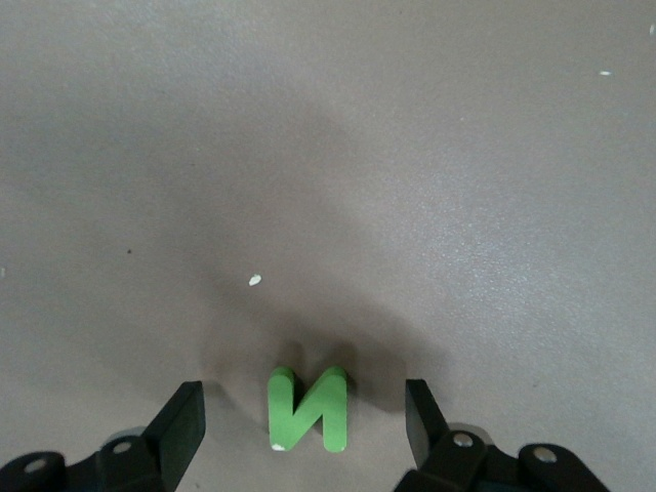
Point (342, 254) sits 6 inches from the camera.
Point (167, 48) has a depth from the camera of 5 inches.
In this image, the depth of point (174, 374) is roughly 6 inches.
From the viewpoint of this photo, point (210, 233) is 6 inches away.
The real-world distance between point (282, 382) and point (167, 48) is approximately 5 inches.
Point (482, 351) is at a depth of 6 inches.
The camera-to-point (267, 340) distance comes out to 6 inches.
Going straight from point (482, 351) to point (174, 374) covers 5 inches.
